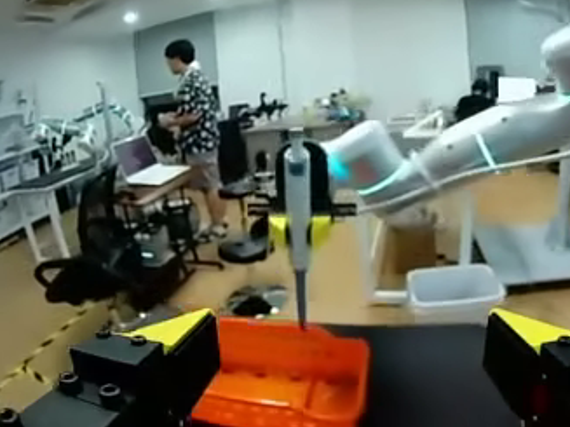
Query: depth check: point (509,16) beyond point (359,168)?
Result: yes
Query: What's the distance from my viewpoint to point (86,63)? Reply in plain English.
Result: About 482 cm.
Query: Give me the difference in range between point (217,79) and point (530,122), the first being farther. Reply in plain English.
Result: About 501 cm.
